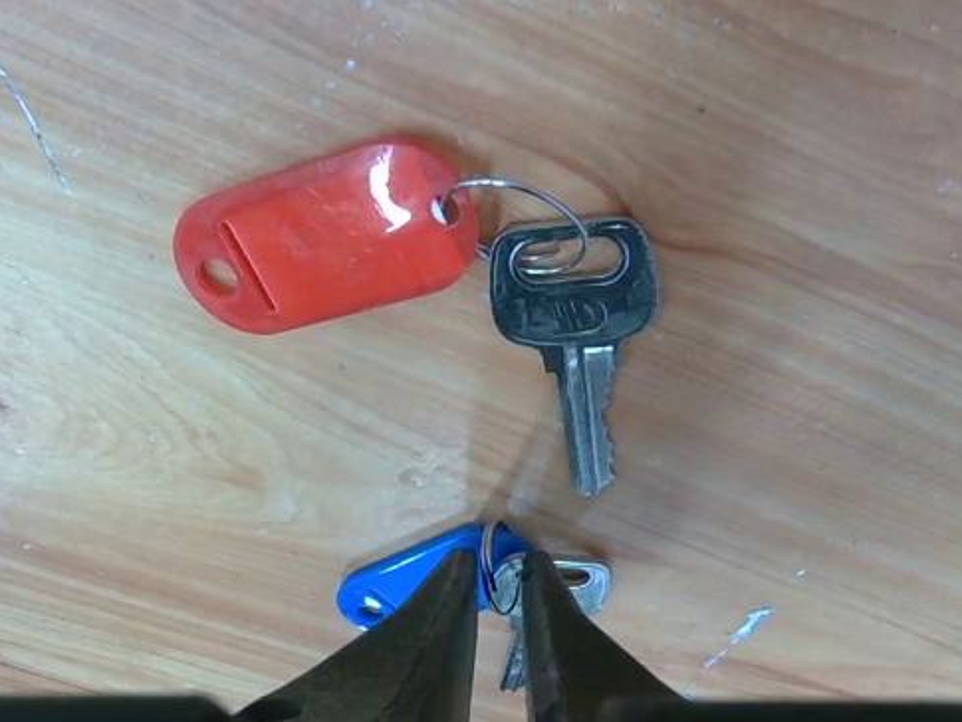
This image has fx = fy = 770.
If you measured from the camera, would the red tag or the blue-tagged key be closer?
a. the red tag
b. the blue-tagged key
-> a.
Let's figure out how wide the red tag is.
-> 2.2 cm
